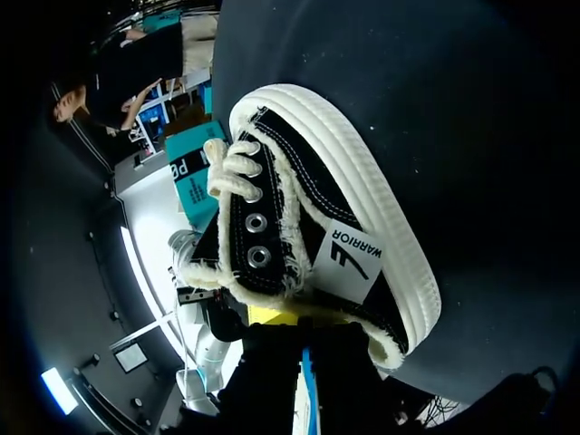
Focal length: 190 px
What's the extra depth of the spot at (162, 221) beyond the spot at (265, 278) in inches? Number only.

82.7

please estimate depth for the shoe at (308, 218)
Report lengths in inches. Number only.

3.9

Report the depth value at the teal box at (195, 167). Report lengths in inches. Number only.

13.5

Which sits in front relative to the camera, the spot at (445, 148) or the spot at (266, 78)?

spot at (445, 148)

